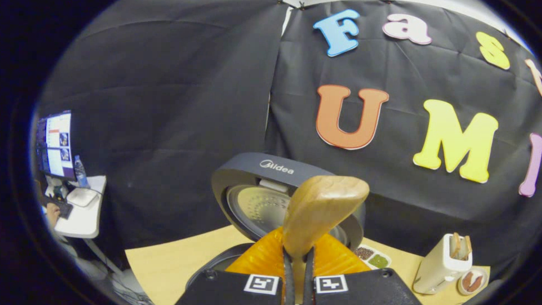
further back: the spot at (396, 130) or the wooden spoon at (319, 211): the spot at (396, 130)
range to the spot at (164, 199): 38.1 inches
the spot at (164, 186) camera range: 37.7 inches
the spot at (358, 140) depth estimate: 26.1 inches
real distance the spot at (188, 103) to the wooden spoon at (319, 211): 41.5 inches
